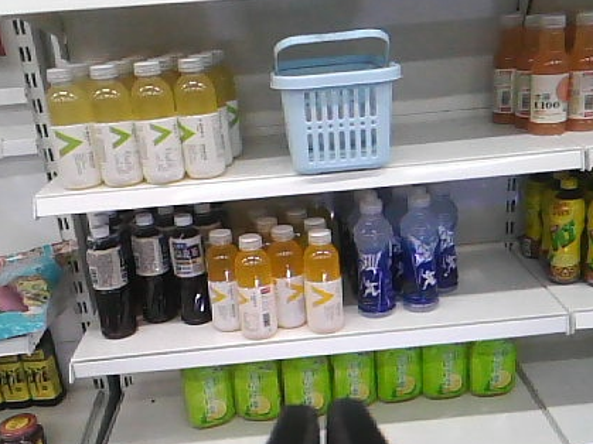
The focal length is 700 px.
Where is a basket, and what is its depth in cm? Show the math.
Location: (336, 98)
Edges: (283, 107), (392, 96)
Apparent span = √((392 - 283)² + (107 - 96)²) = 110 px
Actual span ≈ 16.8 cm
Depth = focal length × actual span / apparent span = 700 × 16.8 / 110 = 106.9 cm
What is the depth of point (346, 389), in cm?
146.0
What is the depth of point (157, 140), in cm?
108.9
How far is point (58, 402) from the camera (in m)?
1.565
